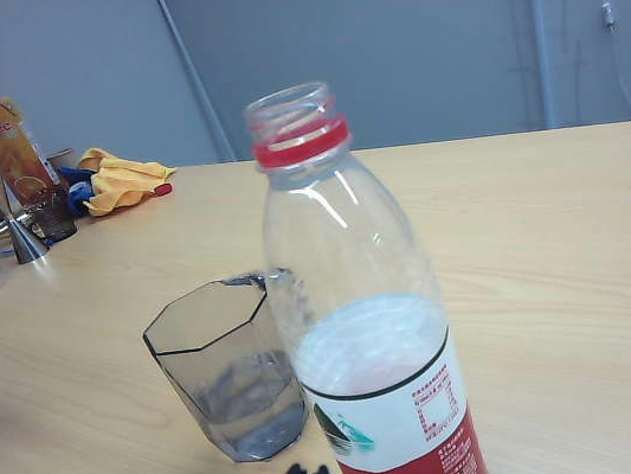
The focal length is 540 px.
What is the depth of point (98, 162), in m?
1.02
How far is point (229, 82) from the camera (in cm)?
245.7
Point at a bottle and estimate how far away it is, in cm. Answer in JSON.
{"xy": [351, 281], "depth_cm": 18.2}
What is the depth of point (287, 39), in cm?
218.1
